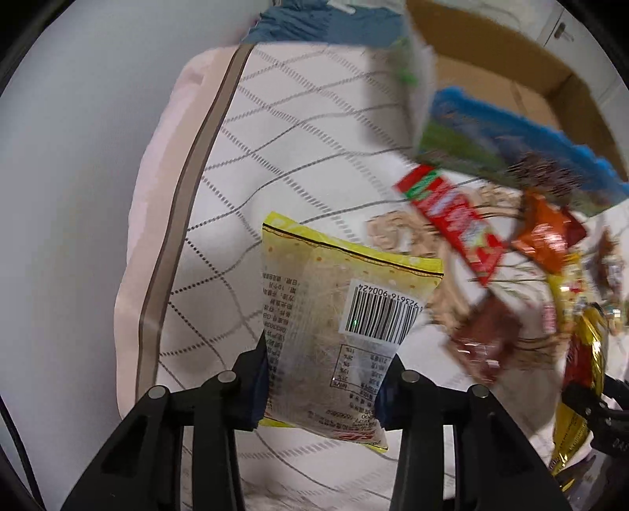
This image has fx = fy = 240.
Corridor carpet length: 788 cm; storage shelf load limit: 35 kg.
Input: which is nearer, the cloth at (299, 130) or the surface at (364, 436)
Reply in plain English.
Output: the surface at (364, 436)
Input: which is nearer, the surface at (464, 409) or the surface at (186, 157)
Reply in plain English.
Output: It looks like the surface at (464, 409) is nearer.
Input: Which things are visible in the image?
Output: The image shows a black gripper, a packet with a barcode, several small wrapped items, an open cardboard box, patterned fabric and some blue fabric.
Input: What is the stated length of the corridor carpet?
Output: The stated length of the corridor carpet is 788 cm.
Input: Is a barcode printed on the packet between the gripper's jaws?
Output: Yes, it is.
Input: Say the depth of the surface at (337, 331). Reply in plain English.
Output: That's 82 mm.
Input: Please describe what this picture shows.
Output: A black gripper holds a yellow and clear packet with a barcode above a patterned white fabric surface, with several colourful wrapped items and an open cardboard box nearby.
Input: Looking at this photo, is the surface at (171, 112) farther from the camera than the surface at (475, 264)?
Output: Yes.
